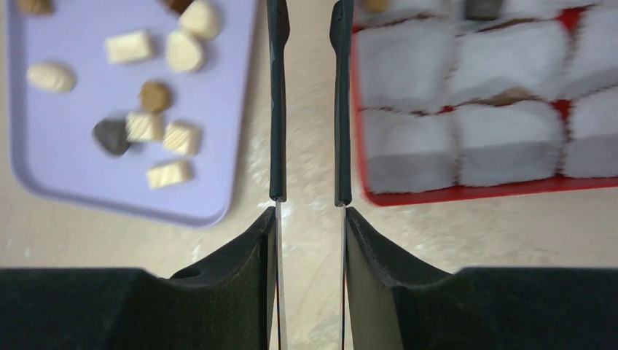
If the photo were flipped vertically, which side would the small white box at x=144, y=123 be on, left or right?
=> left
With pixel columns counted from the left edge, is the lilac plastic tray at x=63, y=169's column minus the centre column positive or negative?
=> negative
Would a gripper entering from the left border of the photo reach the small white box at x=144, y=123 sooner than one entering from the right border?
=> yes
